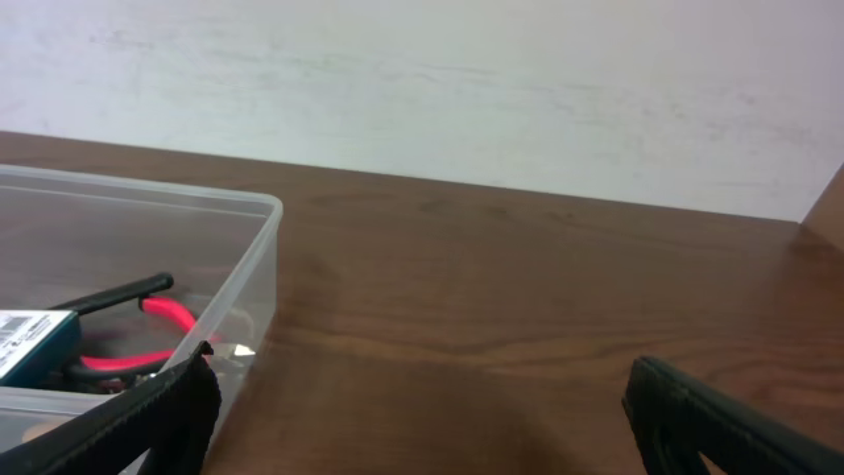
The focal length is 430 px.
Say whether the container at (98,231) is less than 30in from the pincer tips. (yes/no) Yes
